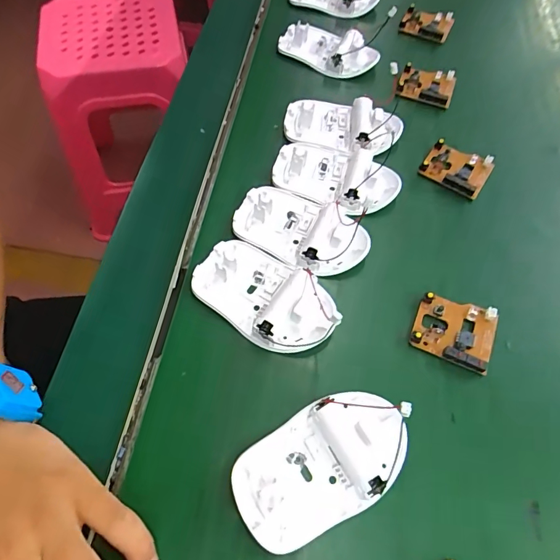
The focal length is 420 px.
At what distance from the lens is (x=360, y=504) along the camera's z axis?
218 mm

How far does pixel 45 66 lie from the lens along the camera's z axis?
857 millimetres

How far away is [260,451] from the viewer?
227 millimetres

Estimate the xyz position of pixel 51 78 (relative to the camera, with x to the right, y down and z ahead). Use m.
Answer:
(-0.472, -0.416, 0.869)

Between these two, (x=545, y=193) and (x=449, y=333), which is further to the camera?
(x=545, y=193)

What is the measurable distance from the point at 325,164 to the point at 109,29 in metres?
0.847

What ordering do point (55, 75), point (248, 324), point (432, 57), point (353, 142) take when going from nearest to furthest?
point (248, 324) < point (353, 142) < point (432, 57) < point (55, 75)

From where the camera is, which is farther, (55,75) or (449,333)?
(55,75)

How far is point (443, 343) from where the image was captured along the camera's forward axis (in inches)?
10.34

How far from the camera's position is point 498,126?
0.383m

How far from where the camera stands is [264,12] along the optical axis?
457 millimetres

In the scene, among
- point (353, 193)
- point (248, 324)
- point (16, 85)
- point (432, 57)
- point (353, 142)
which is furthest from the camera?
point (16, 85)

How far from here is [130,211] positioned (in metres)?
0.306

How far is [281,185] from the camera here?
321 mm

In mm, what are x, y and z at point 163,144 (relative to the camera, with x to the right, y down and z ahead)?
(-92, -106, 330)

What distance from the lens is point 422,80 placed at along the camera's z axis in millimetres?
403

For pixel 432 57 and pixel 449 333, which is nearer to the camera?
pixel 449 333

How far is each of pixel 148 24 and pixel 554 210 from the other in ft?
3.039

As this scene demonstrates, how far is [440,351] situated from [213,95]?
0.287 metres

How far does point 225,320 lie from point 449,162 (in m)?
0.225

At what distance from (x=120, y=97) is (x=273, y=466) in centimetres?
89.4

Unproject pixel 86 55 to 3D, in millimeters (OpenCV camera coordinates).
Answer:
(-400, -463, 867)

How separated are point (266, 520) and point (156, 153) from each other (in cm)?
26.4
